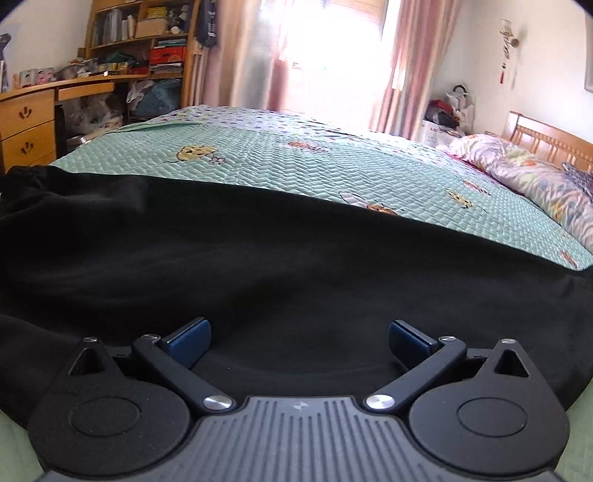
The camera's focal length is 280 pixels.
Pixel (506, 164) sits 109 cm from the camera.
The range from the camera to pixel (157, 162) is 40 cm.
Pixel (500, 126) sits 167 cm from the camera.
